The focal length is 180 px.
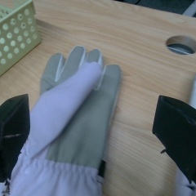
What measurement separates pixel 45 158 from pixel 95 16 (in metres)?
0.311

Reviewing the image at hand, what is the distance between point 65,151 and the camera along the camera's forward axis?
0.589 ft

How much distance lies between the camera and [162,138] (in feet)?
0.315

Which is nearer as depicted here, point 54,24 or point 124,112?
point 124,112

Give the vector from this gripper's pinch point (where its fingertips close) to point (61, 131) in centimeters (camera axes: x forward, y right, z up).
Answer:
(7.1, -3.3, -2.9)

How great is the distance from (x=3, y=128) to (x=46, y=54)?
0.267 metres

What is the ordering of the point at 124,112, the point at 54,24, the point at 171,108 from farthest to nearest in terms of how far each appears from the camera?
the point at 54,24, the point at 124,112, the point at 171,108

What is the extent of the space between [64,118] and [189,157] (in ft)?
0.439

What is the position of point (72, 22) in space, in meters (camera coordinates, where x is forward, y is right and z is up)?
(0.364, -0.054, 0.157)

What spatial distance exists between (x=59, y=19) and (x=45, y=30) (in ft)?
0.147

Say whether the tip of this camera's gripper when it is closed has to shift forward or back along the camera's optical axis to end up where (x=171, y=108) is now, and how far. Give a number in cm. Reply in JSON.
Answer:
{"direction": "back", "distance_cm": 2.5}

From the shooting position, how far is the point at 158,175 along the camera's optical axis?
0.195 meters

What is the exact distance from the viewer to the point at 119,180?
0.191 m

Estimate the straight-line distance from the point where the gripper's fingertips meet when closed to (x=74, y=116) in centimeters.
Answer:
9.9

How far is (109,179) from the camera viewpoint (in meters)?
0.192

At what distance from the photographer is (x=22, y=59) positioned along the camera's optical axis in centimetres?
30.5

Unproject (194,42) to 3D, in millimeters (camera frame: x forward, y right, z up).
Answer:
(320, 159, 92)

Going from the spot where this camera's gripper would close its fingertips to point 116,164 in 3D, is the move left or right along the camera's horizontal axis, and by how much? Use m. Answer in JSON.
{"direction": "right", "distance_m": 0.026}

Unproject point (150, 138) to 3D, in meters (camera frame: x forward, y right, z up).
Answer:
(0.219, 0.061, -0.048)

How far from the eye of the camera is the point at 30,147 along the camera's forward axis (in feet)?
0.578

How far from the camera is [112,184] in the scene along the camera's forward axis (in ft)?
0.621

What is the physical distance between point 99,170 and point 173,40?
26.6 centimetres

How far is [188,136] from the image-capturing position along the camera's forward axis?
7.7 cm

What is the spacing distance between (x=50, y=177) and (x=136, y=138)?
0.109 metres

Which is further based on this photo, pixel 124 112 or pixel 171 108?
pixel 124 112

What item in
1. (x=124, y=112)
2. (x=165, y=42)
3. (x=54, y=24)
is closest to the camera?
(x=124, y=112)

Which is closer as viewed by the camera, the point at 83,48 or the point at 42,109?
the point at 42,109
